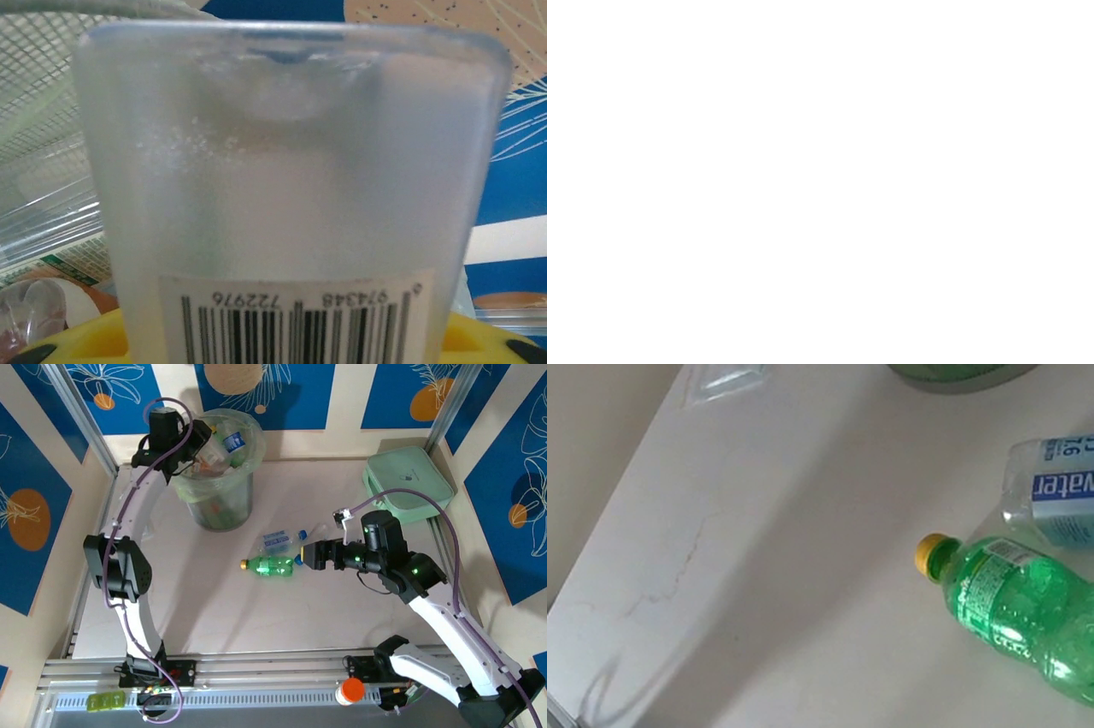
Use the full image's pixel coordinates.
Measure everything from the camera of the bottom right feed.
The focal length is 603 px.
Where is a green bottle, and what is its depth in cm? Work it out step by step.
Position in the image: (1053, 620)
Opposite edges: (1001, 651), (1057, 559)
Span in the image = sqrt((1057 - 1001)^2 + (651 - 559)^2) = 108 px
Actual span ≈ 5.8 cm
Distance from the camera = focal length * actual span / span in the image = 603 * 5.8 / 108 = 32.4 cm
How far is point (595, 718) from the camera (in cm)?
57.5
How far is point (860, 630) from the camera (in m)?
0.439
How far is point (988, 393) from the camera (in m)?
0.459
